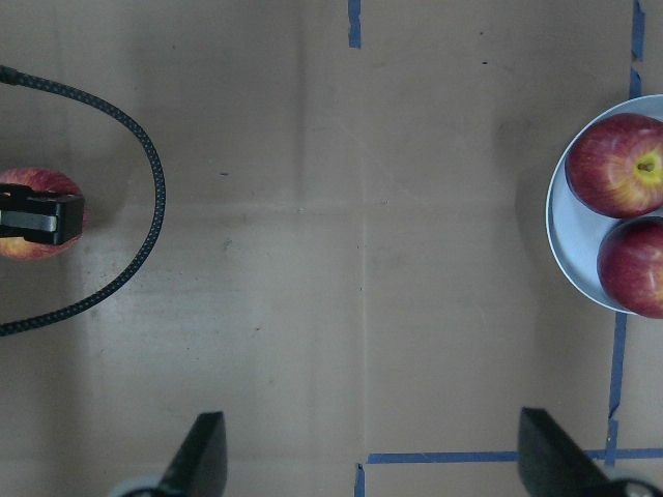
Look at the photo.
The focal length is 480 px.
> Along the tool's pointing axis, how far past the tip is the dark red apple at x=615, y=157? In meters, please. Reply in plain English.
Along where the gripper points, the separation between its tips and the dark red apple at x=615, y=157 is 0.194 m.
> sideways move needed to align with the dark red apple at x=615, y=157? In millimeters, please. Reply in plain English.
The arm's lateral step to align the jaws with the dark red apple at x=615, y=157 is 187 mm right.
